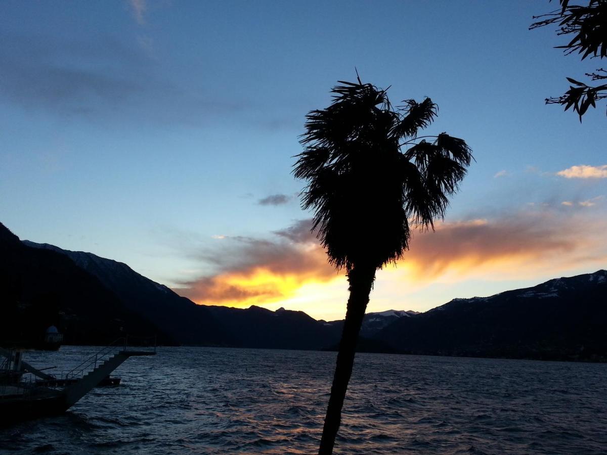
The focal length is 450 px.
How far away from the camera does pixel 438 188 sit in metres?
11.1

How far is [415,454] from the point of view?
31.1 meters

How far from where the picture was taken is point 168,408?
4803 centimetres

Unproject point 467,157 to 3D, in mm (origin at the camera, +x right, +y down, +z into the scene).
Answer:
(4039, -1724, 11188)

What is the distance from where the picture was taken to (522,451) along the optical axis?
33.4m

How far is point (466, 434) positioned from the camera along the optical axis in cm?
3928

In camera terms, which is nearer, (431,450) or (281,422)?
(431,450)

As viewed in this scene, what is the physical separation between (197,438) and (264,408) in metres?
18.3

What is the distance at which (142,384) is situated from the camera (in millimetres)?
73312

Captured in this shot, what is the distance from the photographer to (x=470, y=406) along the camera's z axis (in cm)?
6094

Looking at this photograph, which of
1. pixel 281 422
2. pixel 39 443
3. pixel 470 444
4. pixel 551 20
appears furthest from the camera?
pixel 281 422

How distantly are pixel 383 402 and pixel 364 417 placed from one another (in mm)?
14644

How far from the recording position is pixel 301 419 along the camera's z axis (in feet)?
144

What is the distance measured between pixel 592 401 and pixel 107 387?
77.4 m

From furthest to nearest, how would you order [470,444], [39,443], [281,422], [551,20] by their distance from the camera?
[281,422]
[470,444]
[39,443]
[551,20]

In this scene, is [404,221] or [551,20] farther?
[404,221]

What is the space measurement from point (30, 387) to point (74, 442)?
437 inches

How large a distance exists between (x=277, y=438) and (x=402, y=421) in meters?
16.5

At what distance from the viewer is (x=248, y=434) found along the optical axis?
35.6 meters

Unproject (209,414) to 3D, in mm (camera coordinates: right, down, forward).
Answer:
(-9281, 18537, 44969)

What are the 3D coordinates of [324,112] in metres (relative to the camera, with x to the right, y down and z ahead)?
(0.51, -2.74, 10.84)

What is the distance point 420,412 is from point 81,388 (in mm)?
36050

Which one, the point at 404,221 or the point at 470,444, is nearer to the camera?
the point at 404,221
